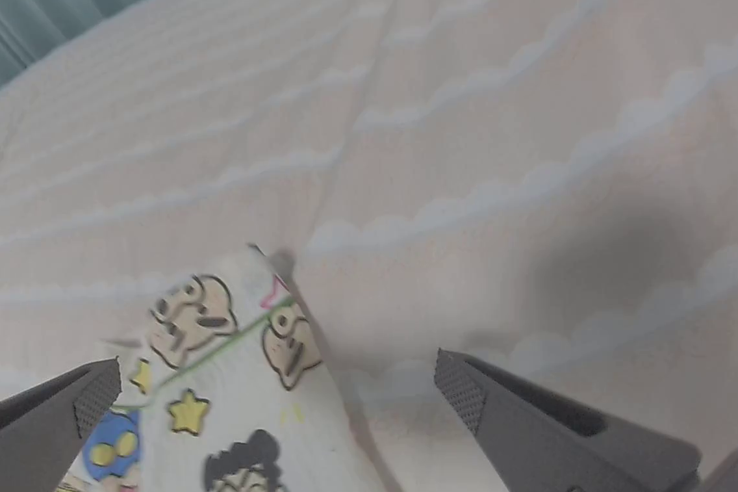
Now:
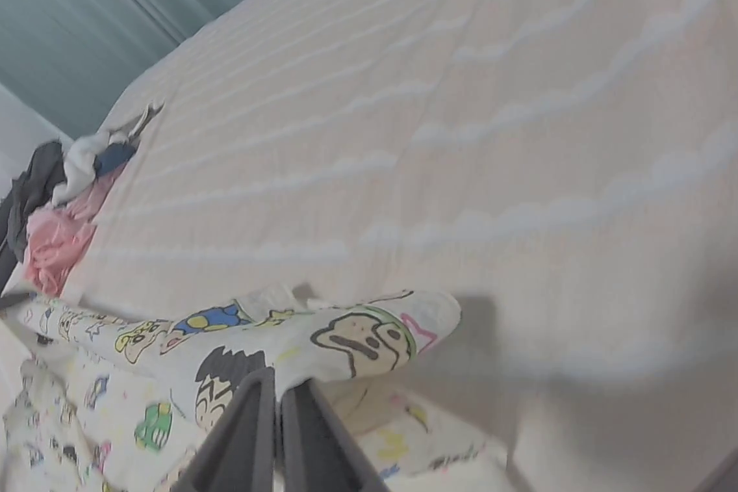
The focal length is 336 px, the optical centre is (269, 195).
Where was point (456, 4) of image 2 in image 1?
[351, 50]
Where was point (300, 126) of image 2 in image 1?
[155, 201]
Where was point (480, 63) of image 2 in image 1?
[393, 133]
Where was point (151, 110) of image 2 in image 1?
out of view
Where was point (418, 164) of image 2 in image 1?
[323, 281]
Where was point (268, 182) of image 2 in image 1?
[117, 284]
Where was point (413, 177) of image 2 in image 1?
[317, 300]
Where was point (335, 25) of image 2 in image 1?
[200, 63]
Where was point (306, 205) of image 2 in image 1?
hidden
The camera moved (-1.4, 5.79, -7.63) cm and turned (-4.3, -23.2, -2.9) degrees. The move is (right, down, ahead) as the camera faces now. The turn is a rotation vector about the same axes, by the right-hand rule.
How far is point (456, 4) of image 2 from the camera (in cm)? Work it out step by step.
Match in image 1: (351, 50)
Lens distortion: too large to triangulate
Depth by eye ~ 28.8 cm
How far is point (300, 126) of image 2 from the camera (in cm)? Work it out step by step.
Match in image 1: (155, 201)
Lens distortion: small
With the camera's turn undone = (155, 201) rotated by (4.3, 23.2, 2.9) degrees = (296, 174)
Parallax in y = 174 - 126 = 48 px
Pixels from centre = 174 - 195 = -21 px
Depth = (focal length * move down - pixels from centre * move ahead) / parallax = (336 * 5.79 - (-21) * (-7.63)) / 48 = (1945.44 - 160.23) / 48 = 1785.21 / 48 = 37.2 cm
